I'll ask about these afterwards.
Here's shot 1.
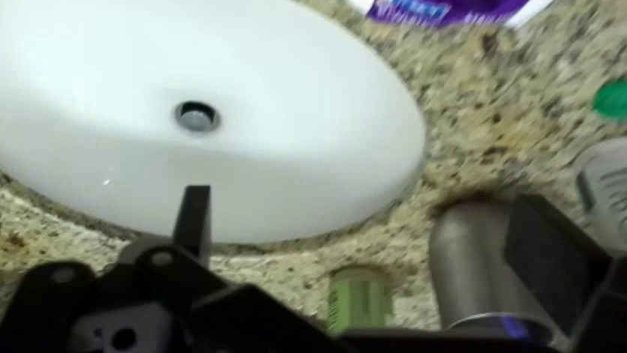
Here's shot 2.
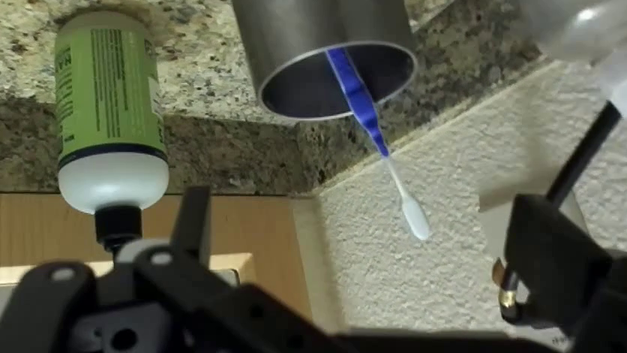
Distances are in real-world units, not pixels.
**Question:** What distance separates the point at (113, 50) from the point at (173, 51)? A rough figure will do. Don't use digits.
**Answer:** Eight centimetres.

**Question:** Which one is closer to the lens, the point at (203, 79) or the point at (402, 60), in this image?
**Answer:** The point at (402, 60).

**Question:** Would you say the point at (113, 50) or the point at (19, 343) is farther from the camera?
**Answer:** The point at (113, 50).

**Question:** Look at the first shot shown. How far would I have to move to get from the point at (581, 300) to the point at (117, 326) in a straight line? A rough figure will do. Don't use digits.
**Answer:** Ten centimetres.

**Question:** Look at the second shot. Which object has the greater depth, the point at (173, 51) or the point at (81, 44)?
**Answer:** The point at (173, 51).

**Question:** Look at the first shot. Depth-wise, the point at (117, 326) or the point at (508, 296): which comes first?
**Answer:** The point at (117, 326).

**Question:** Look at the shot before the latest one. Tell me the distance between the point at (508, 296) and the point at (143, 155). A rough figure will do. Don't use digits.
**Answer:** Thirty-two centimetres.

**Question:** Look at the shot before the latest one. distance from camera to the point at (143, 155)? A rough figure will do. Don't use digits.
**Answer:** Forty-nine centimetres.

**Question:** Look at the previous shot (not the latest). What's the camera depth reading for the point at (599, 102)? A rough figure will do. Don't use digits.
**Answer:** Forty centimetres.

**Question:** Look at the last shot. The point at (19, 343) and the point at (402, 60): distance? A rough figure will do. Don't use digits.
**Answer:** Twenty-three centimetres.

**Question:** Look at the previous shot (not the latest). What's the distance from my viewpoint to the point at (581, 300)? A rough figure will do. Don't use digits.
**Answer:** Thirteen centimetres.

